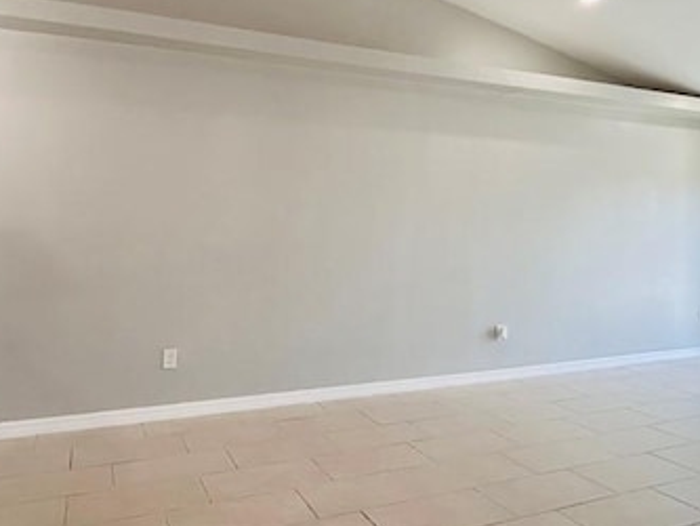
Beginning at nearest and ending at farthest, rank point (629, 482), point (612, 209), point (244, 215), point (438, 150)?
point (629, 482) < point (244, 215) < point (438, 150) < point (612, 209)

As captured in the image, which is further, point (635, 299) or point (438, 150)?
point (635, 299)

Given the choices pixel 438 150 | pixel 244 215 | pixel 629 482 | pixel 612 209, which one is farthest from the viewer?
pixel 612 209

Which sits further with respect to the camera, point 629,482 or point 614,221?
point 614,221

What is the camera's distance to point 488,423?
3.61 metres

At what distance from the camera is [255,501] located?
2.44m

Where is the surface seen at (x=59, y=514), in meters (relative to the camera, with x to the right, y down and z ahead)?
(-1.27, 1.08, 2.25)

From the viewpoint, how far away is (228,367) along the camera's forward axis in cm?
364

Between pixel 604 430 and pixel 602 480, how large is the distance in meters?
0.81

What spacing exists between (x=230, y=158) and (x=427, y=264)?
1.80 metres

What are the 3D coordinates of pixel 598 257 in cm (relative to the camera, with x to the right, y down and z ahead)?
(230, -8, 522)

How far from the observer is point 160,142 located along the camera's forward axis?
3.35 m

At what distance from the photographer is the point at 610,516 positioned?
8.14 ft

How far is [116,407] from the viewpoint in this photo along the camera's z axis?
10.9ft

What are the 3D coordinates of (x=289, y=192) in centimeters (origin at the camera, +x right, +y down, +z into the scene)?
(-46, -52, 377)

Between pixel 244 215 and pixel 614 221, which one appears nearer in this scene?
pixel 244 215

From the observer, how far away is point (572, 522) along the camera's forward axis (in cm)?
241

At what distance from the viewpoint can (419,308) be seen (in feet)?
14.2

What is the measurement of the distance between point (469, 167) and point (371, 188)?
3.16 feet

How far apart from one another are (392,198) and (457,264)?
32.1 inches

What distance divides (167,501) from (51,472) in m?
0.73

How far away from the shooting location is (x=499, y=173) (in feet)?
15.2

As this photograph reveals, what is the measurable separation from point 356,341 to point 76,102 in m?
2.57
